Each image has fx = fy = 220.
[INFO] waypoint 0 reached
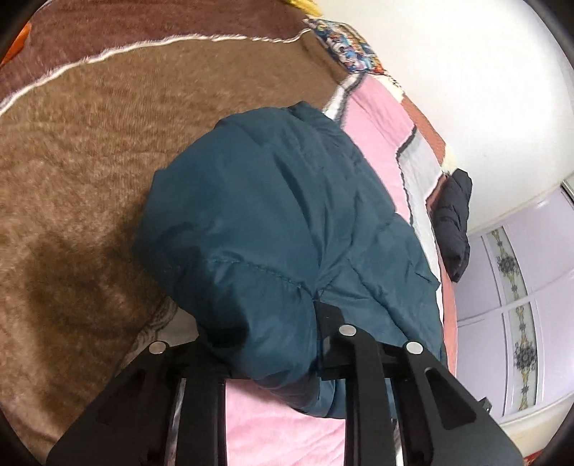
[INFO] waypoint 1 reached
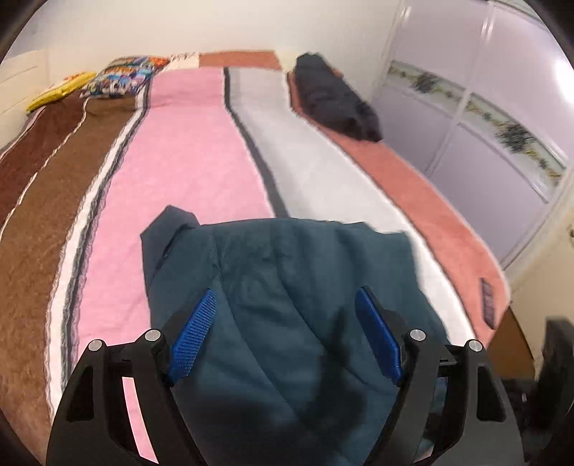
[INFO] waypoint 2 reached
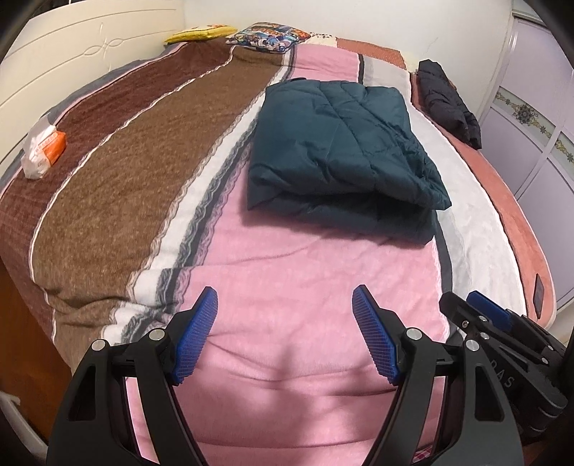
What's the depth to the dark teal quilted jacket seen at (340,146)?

222 mm

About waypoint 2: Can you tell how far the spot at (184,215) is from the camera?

265 mm

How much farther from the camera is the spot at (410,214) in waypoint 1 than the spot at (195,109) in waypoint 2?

87 mm

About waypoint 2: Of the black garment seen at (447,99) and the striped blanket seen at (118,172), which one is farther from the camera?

The black garment

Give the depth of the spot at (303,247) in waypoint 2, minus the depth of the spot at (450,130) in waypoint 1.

-790 mm

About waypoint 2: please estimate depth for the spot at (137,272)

209 mm

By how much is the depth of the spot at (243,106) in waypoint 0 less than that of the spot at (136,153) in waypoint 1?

183 mm

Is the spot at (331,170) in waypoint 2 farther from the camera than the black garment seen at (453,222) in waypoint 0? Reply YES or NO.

NO

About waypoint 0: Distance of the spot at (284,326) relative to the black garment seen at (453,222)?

1173 mm

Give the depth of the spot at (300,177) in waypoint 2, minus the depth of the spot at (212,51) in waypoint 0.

-47 mm

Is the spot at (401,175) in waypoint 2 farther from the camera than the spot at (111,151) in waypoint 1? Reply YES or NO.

NO

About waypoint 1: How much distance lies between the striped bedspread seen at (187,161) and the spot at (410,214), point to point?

575 mm

